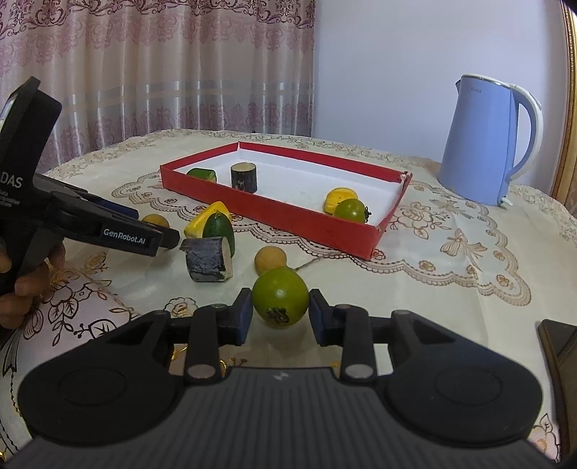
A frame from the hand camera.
[request] Which way should the wrist camera pan, left or right, to bring the blue kettle to the middle of the image?
[reply] Right.
[request] Suppose a light puff of air blows the green round fruit at x=279, y=292 slightly toward the camera's left. Do the green round fruit at x=279, y=292 and the blue kettle end up closer together or further apart?
[reply] Further apart.
